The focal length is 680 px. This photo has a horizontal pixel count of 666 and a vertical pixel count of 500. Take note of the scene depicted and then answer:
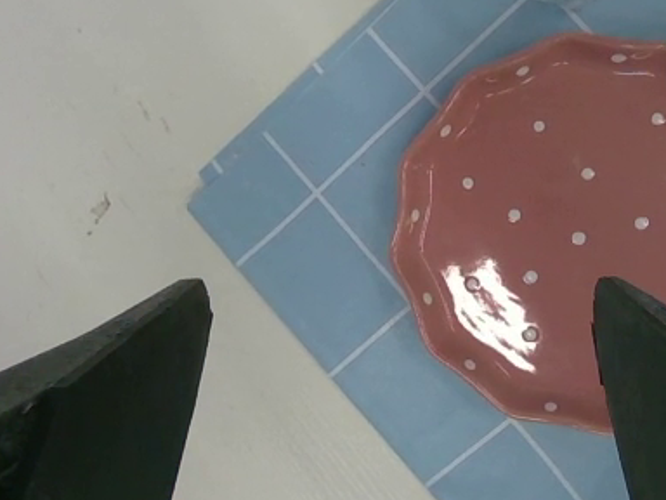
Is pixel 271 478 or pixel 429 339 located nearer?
pixel 429 339

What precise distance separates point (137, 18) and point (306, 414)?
0.825 feet

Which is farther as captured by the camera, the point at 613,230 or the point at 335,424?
the point at 335,424

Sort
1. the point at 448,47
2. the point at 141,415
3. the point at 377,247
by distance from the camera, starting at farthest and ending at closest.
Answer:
the point at 377,247 → the point at 448,47 → the point at 141,415

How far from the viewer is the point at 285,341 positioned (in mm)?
400

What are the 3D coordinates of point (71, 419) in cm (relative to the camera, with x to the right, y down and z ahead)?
(-3.4, 2.2, 9.4)

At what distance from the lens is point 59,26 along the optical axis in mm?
420

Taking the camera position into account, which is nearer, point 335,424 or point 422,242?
point 422,242

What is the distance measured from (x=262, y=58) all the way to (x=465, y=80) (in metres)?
0.122

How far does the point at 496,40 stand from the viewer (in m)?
0.340

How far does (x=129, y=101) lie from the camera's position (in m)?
0.412

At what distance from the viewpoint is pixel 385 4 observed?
0.357 m

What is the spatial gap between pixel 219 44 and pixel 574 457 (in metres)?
0.301

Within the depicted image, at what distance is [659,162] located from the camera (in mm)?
315

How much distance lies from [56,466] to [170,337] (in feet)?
0.133

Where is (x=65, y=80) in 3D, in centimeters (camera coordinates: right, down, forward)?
(-16.2, -10.3, 42.4)

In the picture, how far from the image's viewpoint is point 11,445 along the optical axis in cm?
8.0

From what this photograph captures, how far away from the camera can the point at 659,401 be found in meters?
0.106

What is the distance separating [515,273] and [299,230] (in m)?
0.123

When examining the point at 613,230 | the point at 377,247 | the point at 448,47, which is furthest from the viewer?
the point at 377,247

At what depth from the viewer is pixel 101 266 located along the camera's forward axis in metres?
0.431

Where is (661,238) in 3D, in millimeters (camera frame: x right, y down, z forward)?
(163, -5, 320)

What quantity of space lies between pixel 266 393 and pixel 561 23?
26.4 cm
